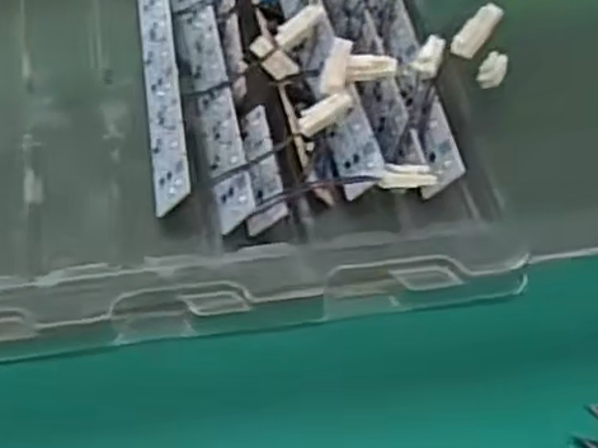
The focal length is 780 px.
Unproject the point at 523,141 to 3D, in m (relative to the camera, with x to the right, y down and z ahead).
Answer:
(0.140, -0.052, 0.532)

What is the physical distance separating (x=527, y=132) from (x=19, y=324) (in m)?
0.351

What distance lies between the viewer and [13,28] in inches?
17.18

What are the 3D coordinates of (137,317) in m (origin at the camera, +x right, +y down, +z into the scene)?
(-0.070, 0.041, 0.335)

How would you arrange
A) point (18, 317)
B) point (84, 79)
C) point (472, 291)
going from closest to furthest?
point (18, 317) < point (472, 291) < point (84, 79)

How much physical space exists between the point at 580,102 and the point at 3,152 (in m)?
0.354

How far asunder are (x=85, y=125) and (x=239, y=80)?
8.4cm

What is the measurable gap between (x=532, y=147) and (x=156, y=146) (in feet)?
0.850

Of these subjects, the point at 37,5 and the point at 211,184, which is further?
the point at 37,5

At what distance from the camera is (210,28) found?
1.403ft

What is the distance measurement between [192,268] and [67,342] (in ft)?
0.211

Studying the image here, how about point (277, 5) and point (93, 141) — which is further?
point (277, 5)

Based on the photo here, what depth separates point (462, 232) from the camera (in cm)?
38.4

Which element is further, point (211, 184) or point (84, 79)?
point (84, 79)

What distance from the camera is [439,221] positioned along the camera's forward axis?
1.298 feet

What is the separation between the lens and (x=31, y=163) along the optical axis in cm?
37.7

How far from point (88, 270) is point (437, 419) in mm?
171

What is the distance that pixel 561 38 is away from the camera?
0.526m

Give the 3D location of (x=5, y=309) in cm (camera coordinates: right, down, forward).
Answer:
(-12.9, 3.7, 32.8)

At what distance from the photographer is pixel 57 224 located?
1.207 ft

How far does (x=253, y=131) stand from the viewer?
391 millimetres

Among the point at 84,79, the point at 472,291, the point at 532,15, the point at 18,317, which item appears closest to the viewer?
the point at 18,317

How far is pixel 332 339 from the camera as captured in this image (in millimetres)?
378
